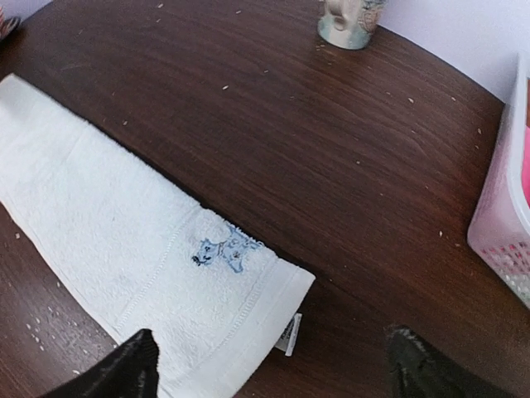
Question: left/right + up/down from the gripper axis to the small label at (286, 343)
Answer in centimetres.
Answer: Right: 1cm, down: 8cm

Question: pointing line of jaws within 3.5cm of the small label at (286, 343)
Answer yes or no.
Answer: No

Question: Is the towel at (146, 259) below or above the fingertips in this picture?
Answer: Above

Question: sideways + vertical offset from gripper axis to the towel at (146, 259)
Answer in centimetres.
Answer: Left: 10cm, down: 4cm

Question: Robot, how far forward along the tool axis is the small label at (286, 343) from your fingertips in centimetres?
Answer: 6cm

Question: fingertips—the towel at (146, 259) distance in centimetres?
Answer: 14cm

